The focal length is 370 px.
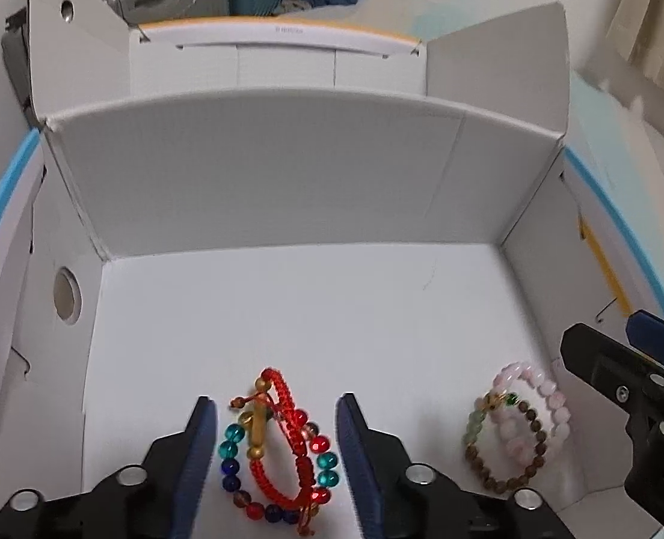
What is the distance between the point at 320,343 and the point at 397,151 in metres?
0.130

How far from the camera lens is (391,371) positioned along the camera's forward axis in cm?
22.3

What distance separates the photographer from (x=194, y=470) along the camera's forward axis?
7.7 cm

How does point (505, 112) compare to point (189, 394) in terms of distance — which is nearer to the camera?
point (189, 394)

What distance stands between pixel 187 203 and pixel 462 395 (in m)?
0.214

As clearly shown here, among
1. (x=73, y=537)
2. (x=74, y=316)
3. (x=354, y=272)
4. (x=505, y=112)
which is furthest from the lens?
(x=505, y=112)

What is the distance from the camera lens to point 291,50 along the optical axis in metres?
0.368

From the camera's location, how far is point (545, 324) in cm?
26.0

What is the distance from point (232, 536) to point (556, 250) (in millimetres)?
288

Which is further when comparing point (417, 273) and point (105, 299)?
point (417, 273)

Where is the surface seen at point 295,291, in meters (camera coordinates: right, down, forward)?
(-0.025, 0.015, 0.246)

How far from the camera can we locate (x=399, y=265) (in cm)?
27.7

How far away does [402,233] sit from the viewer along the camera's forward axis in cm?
28.3

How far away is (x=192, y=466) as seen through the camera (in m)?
0.076

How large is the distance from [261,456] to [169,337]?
94 millimetres

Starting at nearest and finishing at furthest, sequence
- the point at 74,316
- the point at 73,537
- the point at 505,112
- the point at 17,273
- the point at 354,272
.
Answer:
the point at 73,537, the point at 17,273, the point at 74,316, the point at 354,272, the point at 505,112

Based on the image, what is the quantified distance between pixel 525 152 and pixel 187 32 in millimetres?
353

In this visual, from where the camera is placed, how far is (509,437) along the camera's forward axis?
0.666ft

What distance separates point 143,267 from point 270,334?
4.12 inches

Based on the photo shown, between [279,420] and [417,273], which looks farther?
[417,273]

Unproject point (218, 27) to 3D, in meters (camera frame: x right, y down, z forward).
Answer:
(-0.112, -0.276, 0.335)

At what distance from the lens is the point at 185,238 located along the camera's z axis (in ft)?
0.788

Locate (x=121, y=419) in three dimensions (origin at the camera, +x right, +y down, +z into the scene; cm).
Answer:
(-12.0, 8.4, 17.4)
